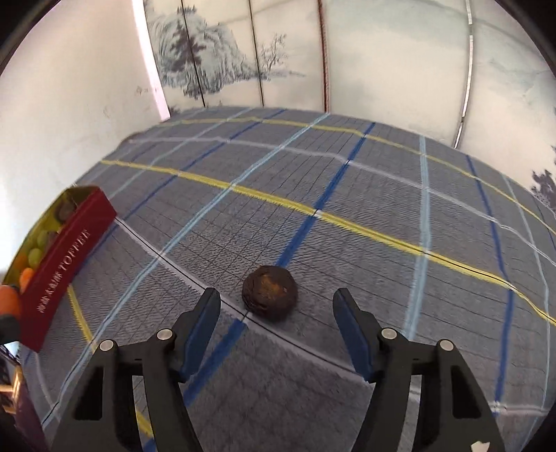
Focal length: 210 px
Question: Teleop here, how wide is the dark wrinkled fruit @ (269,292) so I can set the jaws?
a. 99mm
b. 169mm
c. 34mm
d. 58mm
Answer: c

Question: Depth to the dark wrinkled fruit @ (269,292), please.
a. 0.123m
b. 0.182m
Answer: a

